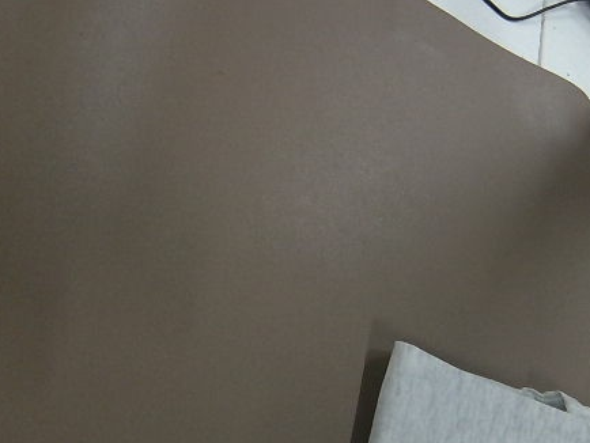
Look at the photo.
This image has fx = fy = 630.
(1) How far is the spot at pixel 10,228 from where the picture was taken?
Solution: 237 mm
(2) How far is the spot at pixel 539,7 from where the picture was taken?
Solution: 608 mm
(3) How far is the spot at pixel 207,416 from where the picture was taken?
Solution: 248 mm
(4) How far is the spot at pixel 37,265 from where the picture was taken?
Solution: 238 mm
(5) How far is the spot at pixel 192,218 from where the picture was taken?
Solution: 270 mm
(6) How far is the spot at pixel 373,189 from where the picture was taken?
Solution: 318 mm
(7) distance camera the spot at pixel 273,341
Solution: 270 mm
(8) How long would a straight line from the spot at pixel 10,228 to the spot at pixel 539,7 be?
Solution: 548 mm
